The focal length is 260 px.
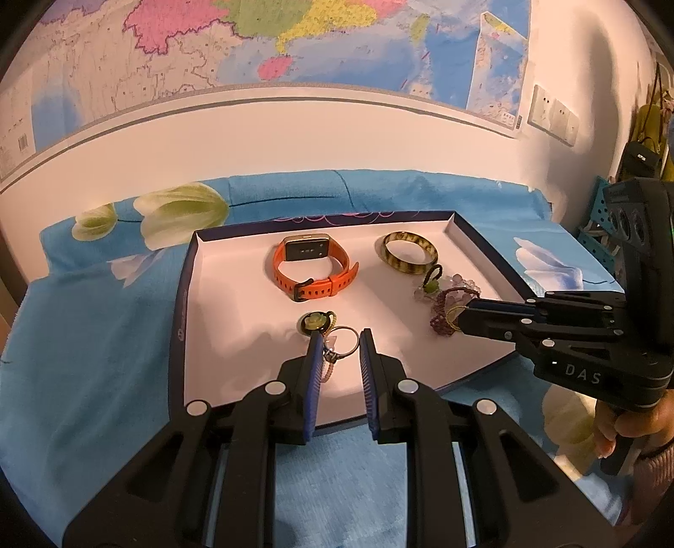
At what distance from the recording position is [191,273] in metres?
0.193

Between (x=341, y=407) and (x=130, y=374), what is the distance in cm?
15.4

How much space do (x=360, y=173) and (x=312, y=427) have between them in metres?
0.308

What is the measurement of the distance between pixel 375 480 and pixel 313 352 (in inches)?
3.62

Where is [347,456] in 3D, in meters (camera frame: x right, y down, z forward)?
(0.005, 0.107, 0.123)

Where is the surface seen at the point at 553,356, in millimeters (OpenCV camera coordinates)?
(102, 40, 86)

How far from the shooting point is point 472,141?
341 millimetres

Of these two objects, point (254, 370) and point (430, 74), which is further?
point (430, 74)

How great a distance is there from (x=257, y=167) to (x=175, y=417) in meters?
0.287

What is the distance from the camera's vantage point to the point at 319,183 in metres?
0.304

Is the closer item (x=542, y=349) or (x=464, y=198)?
(x=542, y=349)

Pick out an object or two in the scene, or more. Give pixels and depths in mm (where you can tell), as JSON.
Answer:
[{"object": "blue flowered bedsheet", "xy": [93, 346]}, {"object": "round green-and-black pendant", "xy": [313, 323], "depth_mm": 182}, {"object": "thin silver ring", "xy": [343, 342]}, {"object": "orange-strapped smartwatch", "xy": [314, 270], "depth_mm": 232}]

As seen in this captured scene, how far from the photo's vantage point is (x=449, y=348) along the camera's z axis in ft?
0.607

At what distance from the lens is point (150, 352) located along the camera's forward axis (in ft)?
0.489

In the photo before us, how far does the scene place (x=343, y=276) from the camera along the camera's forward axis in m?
0.210

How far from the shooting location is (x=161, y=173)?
0.797 feet

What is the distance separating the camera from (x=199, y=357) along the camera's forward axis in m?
0.152

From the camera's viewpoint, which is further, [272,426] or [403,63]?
[403,63]
